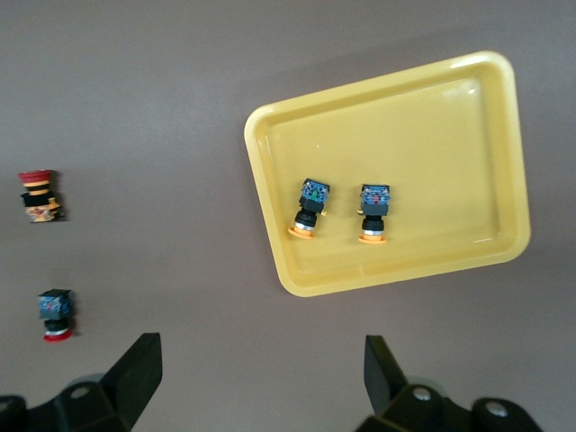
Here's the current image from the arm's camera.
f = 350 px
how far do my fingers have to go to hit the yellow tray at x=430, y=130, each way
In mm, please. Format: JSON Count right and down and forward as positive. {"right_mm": 197, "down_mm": -138, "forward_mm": 306}
